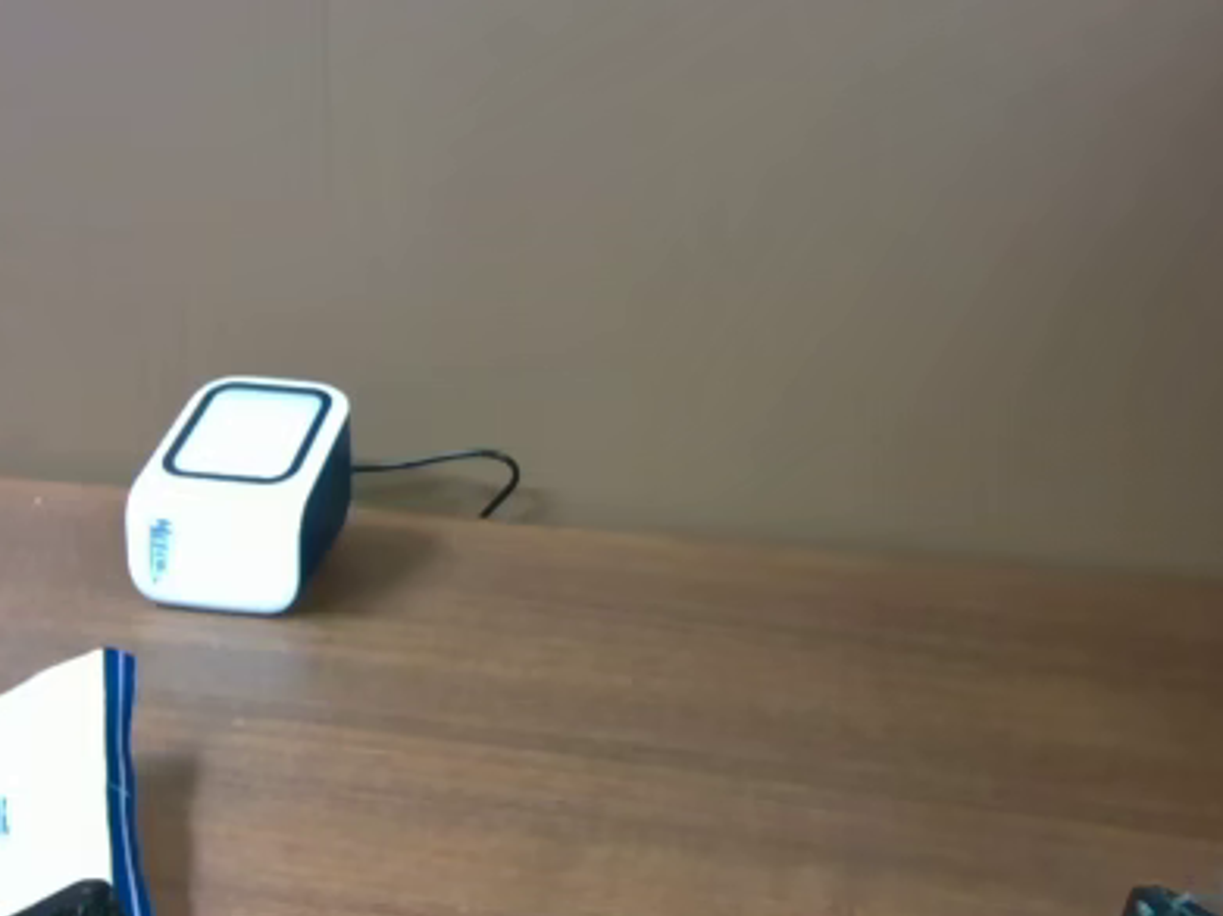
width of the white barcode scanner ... 0.11 m.
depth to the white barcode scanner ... 0.49 m.
